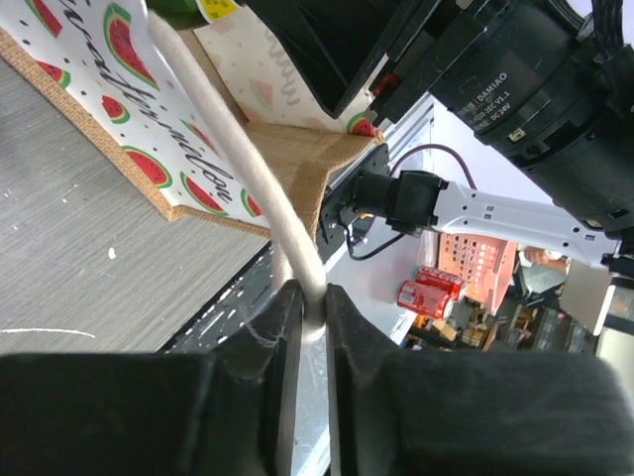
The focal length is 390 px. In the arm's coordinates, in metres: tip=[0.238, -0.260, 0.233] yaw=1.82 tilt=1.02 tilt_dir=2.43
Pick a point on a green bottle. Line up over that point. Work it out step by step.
Green bottle: pixel (205, 14)
Where the gripper would land: (59, 191)
Offset right in the image ≈ 0.058 m
Offset up in the image ≈ 0.109 m
Image right, in the arm's axes = (cos(yaw), sin(yaw)) = (cos(1.82), sin(1.82)) = (-0.247, 0.969)
Image up, in the arm's axes = (-sin(yaw), cos(yaw)) = (-0.969, -0.247)
Move = offset right × image right + offset up × image up = 0.058 × (-0.247, 0.969) + 0.109 × (-0.969, -0.247) = (-0.120, 0.029) m
New position = tip + move = (0.238, -0.260) + (-0.120, 0.029) = (0.118, -0.231) m
Distance to move = √((-0.120)² + 0.029²) = 0.123 m
Lined up before moving (within 0.02 m)? 0.123 ≥ 0.02, so no
